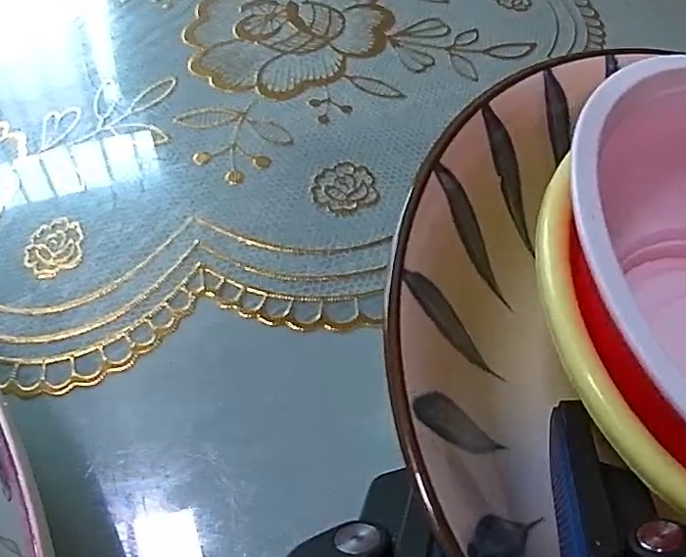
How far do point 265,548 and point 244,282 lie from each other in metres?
0.072

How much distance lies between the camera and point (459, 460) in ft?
0.320

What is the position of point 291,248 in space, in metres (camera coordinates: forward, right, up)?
(0.174, -0.015, 0.009)

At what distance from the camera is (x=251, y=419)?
146 millimetres

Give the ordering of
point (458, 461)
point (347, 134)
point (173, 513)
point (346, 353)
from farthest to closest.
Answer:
point (347, 134) > point (346, 353) > point (173, 513) > point (458, 461)

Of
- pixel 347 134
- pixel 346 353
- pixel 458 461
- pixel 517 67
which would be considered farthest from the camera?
pixel 517 67

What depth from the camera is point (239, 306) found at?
0.535 ft

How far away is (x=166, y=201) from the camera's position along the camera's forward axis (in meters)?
0.182

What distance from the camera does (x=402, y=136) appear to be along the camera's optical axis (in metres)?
0.200

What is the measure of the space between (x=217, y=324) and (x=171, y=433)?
32 millimetres

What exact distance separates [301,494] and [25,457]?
6.4cm

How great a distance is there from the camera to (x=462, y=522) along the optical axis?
8.8 cm

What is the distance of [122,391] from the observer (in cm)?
14.9

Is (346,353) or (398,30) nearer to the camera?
(346,353)

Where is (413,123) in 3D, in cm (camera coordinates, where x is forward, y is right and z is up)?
(20.3, 2.3, 5.3)

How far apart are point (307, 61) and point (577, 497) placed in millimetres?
188

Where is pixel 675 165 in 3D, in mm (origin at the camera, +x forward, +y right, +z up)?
(131, 81, 28)

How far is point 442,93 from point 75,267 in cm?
14.1

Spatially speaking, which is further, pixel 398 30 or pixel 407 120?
pixel 398 30

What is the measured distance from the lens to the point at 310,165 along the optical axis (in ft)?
0.627

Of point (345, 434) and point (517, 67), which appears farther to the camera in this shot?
point (517, 67)

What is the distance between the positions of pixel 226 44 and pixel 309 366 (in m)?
0.141

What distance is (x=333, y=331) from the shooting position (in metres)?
0.160
